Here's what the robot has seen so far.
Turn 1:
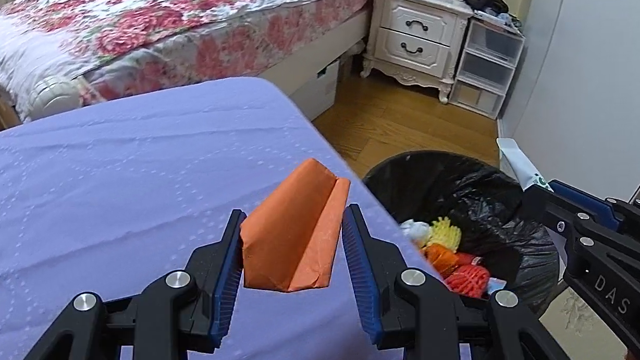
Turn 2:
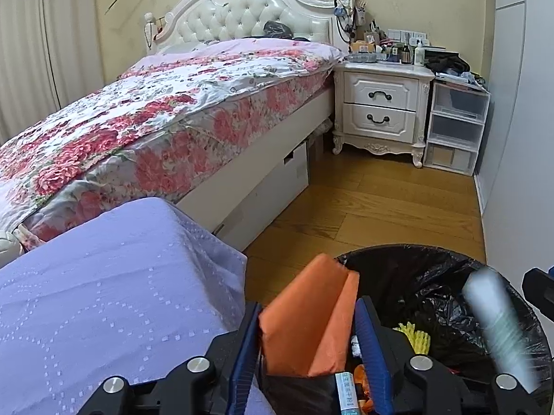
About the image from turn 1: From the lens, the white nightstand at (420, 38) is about 1555 mm away.
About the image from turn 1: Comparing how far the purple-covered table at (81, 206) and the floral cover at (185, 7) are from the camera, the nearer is the purple-covered table.
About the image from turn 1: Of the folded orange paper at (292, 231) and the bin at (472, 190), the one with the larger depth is the bin.
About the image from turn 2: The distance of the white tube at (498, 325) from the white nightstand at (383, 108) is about 1433 mm.
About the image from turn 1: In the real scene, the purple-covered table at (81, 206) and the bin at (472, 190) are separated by 464 mm, point to point.
